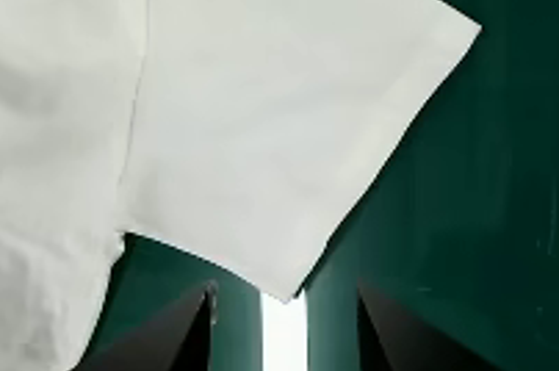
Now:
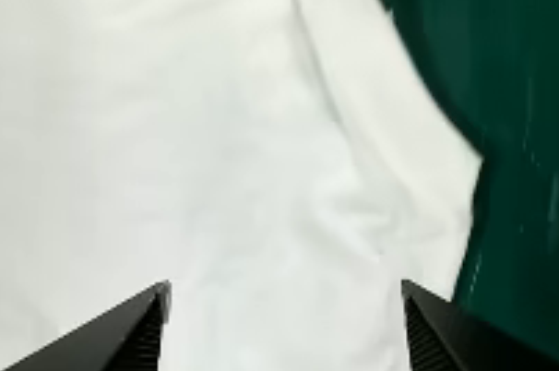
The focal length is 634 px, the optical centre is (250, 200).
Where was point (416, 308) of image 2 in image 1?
on the gripper
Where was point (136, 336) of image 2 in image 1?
on the gripper
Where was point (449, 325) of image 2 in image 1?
on the gripper
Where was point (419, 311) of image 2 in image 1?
on the gripper
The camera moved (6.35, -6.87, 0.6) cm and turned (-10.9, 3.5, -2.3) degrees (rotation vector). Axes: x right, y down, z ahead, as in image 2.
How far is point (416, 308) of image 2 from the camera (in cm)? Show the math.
In image 1: it moves with the camera, so can't triangulate
Estimated depth ≈ 15.7 cm
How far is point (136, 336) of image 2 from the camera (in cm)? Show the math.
In image 1: it moves with the camera, so can't triangulate
Estimated depth ≈ 13.8 cm
